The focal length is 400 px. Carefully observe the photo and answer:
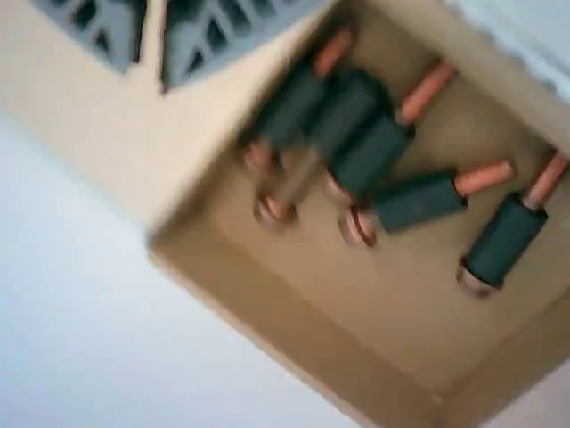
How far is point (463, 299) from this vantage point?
29.1cm

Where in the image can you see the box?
(293,347)

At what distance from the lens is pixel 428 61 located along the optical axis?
25.2 cm

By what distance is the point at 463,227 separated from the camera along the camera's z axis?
27.6 centimetres

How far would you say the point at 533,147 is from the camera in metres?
0.251
